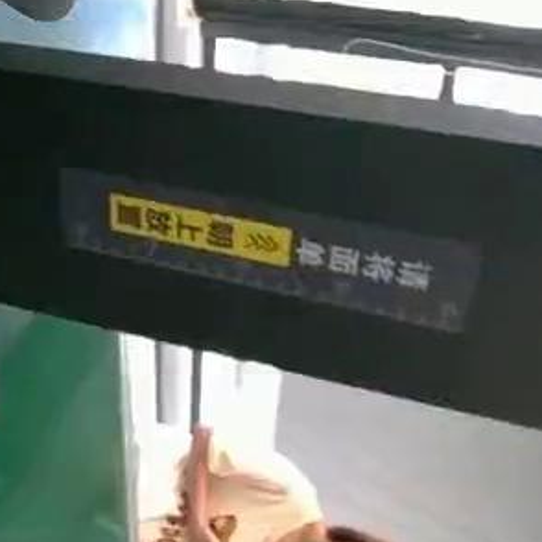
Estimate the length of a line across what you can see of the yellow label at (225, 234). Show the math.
Actual size ~ 9.1 cm
Endpoints: (110, 211), (292, 248)
Size in the image = sqrt((292 - 110)**2 + (248 - 211)**2) = 186 px
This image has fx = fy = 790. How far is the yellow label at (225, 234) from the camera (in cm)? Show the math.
Depth = focal length * actual size / size in the image = 790 * 9.1 / 186 = 38.7 cm
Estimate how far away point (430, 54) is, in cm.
216.3
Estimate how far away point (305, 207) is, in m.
0.353
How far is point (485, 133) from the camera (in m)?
0.316
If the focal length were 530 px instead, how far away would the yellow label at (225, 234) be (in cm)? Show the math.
Depth = focal length * actual size / size in the image = 530 * 9.1 / 186 = 25.9 cm
